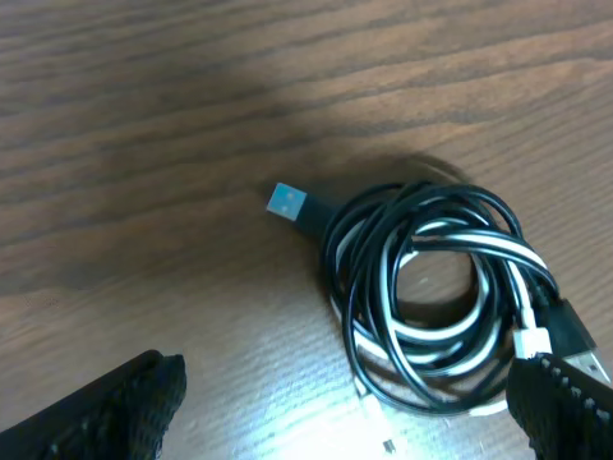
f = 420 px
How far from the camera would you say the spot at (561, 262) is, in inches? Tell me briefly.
The depth of the spot at (561, 262) is 7.2in.
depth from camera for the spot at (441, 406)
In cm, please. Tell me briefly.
The spot at (441, 406) lies at roughly 15.8cm from the camera.
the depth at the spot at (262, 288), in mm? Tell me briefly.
The spot at (262, 288) appears at a camera distance of 168mm.
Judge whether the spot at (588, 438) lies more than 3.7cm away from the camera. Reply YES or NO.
YES
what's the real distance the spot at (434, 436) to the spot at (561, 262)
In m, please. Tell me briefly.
The real-world distance between the spot at (434, 436) and the spot at (561, 262) is approximately 0.097m.
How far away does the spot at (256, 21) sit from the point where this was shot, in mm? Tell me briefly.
The distance from the camera to the spot at (256, 21) is 176mm.
